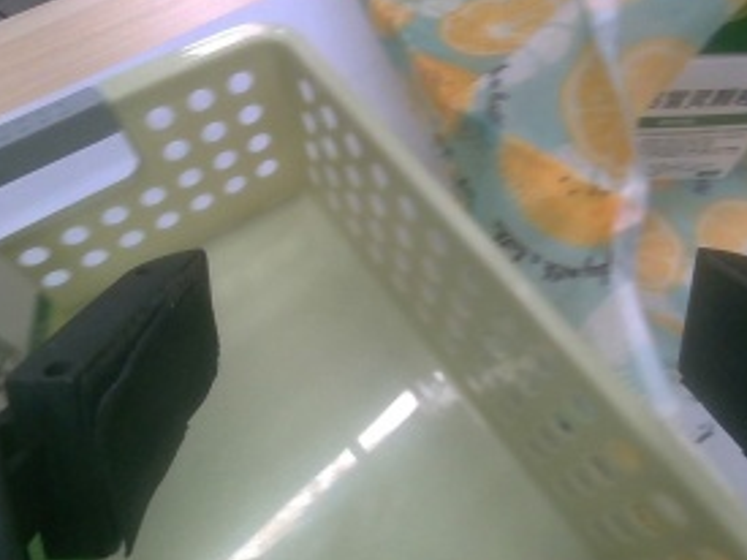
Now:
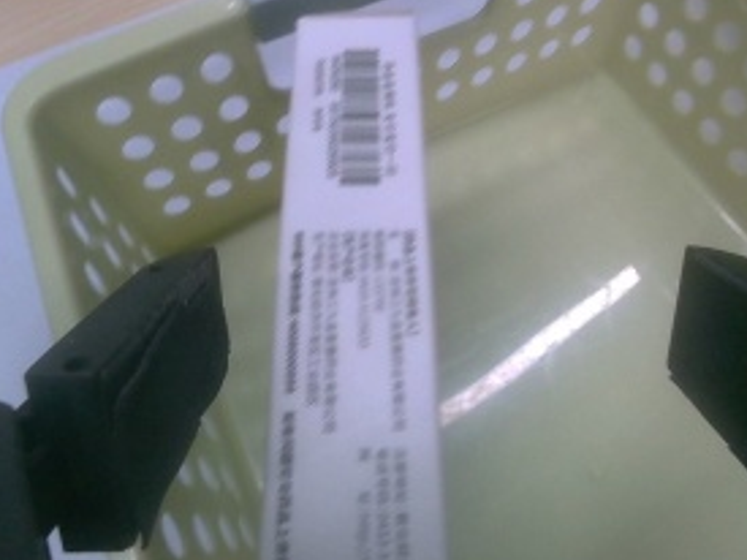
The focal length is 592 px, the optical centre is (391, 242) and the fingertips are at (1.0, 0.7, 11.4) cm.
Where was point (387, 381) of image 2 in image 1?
out of view
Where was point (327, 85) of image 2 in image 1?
out of view
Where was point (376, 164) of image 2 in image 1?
out of view
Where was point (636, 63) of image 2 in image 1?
[321, 190]
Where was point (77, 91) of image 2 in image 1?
out of view
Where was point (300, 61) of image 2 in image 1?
out of view
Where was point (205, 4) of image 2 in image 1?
out of view
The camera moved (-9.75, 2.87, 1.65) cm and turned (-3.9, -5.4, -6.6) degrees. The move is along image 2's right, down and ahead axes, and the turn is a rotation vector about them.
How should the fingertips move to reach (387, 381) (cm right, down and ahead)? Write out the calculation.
Same point in image 1: out of view, so can't triangulate
Depth by eye ≈ 9.9 cm
Right of the camera = (x − centre x) × depth ÷ focal length = (387 − 391) × 9.9 ÷ 592 = -0.1 cm
Down from the camera = (y − centre y) × depth ÷ focal length = (381 − 242) × 9.9 ÷ 592 = 2.3 cm
Offset = (right, down, depth) − fingertips = (-0.1, 2.3, 9.9) − (1.0, 0.7, 11.4) = (-1.1, 1.6, -1.5) cm
If I closed now, would that point be between the fingertips? maybe
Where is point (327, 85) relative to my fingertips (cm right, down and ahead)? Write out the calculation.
Same point in image 1: out of view, so can't triangulate
Depth by eye ≈ 12.9 cm
Right of the camera = (x − centre x) × depth ÷ focal length = (327 − 391) × 12.9 ÷ 592 = -1.4 cm
Down from the camera = (y − centre y) × depth ÷ focal length = (85 − 242) × 12.9 ÷ 592 = -3.4 cm
Offset = (right, down, depth) − fingertips = (-1.4, -3.4, 12.9) − (1.0, 0.7, 11.4) = (-2.4, -4.1, 1.5) cm
If I closed now, would that point be between the fingertips? no
